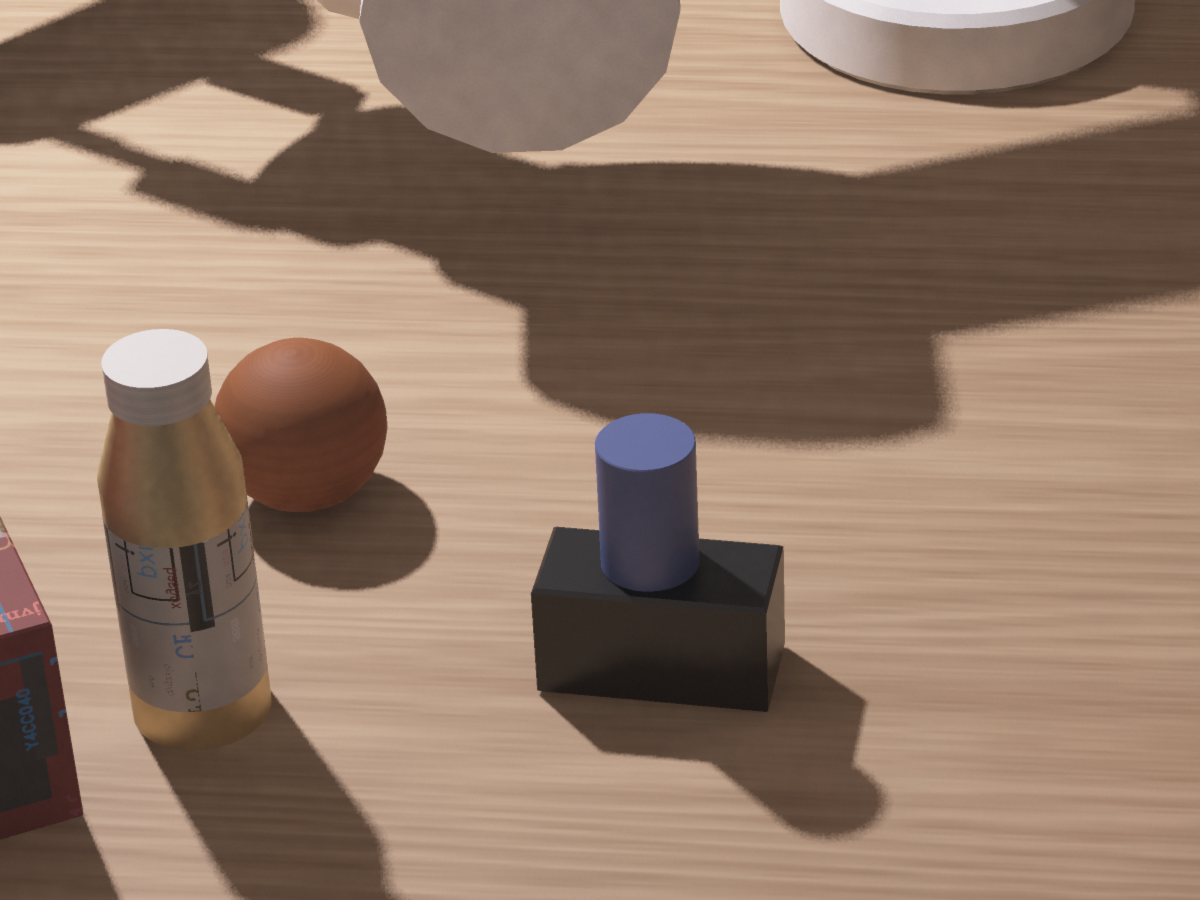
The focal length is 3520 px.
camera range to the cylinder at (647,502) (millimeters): 1025
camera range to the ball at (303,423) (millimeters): 1115
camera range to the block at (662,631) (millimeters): 1046
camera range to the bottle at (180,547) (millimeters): 1011
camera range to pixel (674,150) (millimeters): 1333
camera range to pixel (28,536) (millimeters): 1147
